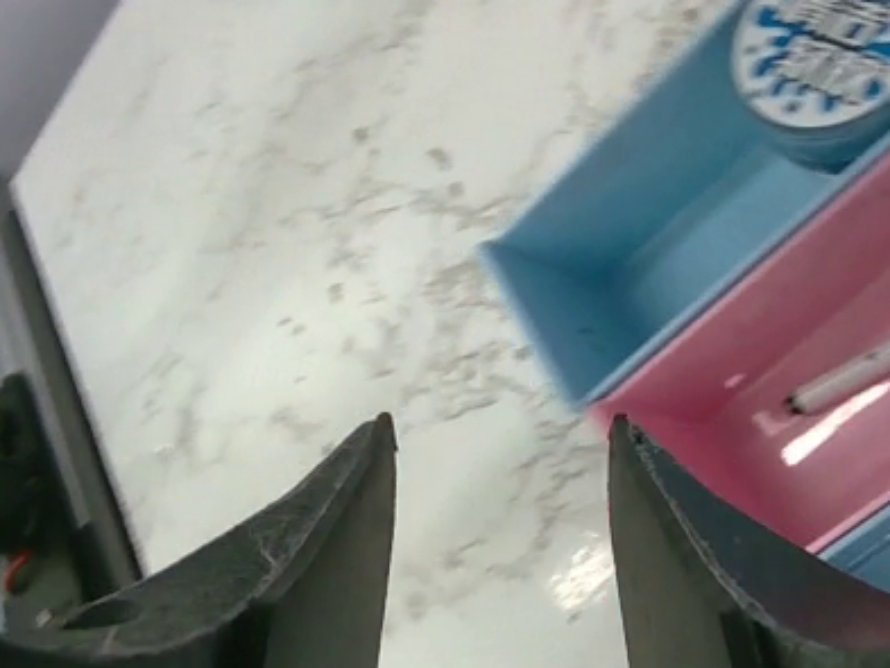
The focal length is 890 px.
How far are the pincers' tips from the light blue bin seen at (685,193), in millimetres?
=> The distance separating the light blue bin seen at (685,193) from the fingertips is 218 millimetres.
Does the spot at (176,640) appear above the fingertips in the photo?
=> No.
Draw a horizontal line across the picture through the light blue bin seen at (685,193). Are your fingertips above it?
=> No.
